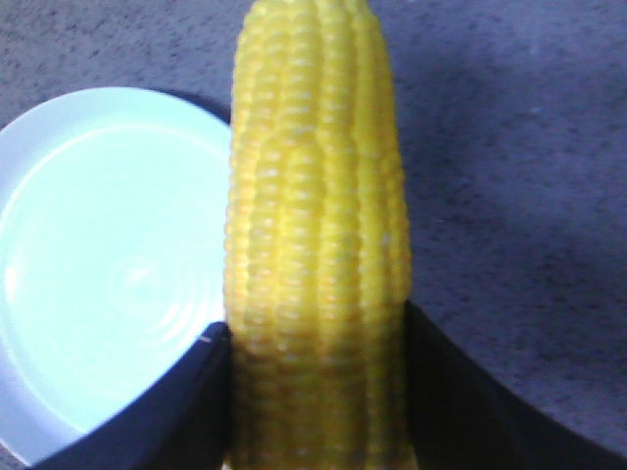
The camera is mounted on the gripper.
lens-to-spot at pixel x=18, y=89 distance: 10in
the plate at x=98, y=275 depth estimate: 9in
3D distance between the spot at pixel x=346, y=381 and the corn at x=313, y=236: 1in
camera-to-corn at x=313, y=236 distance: 4in
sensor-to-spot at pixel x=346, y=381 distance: 4in
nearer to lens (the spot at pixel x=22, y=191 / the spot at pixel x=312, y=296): the spot at pixel x=312, y=296
